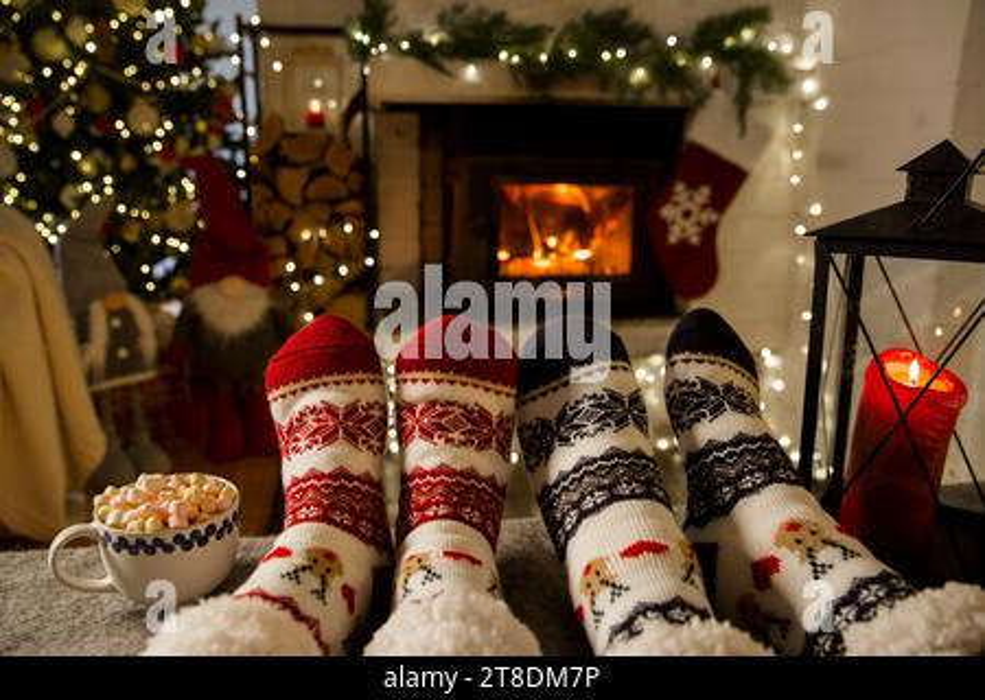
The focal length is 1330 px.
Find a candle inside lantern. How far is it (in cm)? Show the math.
Location: (896, 464)
Edges: (885, 558), (916, 353)
Size in the image = sqrt((916 - 885)^2 + (558 - 353)^2) = 207 px
Physical size ≈ 15.6 cm
Depth = focal length * physical size / size in the image = 1330 * 15.6 / 207 = 100.2 cm
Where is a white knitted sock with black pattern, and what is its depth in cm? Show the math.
Location: (611, 508)
Edges: (541, 329), (673, 652)
Size in the image = sqrt((673 - 541)^2 + (652 - 329)^2) = 349 px
Physical size ≈ 24.0 cm
Depth = focal length * physical size / size in the image = 1330 * 24.0 / 349 = 91.5 cm
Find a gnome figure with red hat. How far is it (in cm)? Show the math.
Location: (226, 327)
Edges: (213, 158), (228, 460)
Size in the image = sqrt((228 - 213)^2 + (460 - 158)^2) = 302 px
Physical size ≈ 50.0 cm
Depth = focal length * physical size / size in the image = 1330 * 50.0 / 302 = 220.2 cm
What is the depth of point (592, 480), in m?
0.94
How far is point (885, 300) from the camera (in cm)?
188.6
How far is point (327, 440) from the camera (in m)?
0.99
